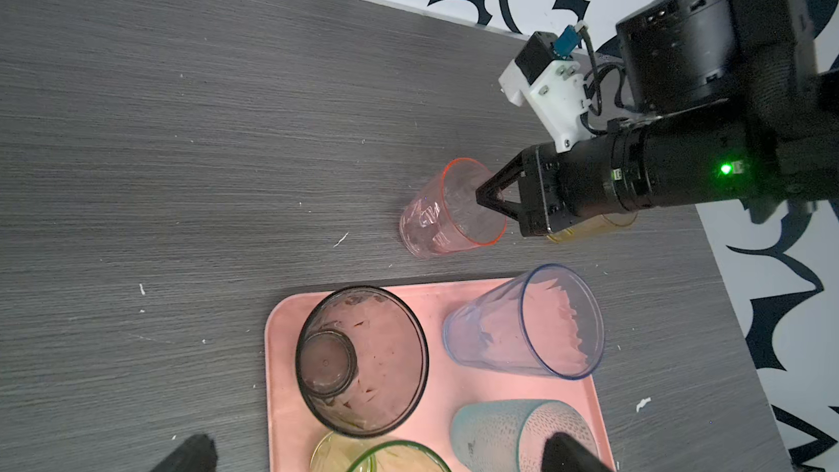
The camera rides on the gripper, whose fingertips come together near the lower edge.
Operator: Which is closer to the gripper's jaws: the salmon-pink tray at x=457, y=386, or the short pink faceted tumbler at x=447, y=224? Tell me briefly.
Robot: closer: the short pink faceted tumbler
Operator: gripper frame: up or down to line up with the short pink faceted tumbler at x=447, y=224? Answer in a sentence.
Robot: Shift down.
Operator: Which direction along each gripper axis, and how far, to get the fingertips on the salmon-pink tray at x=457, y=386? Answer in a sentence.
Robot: Move 9.2 cm right, 19.5 cm down and 21.3 cm forward.
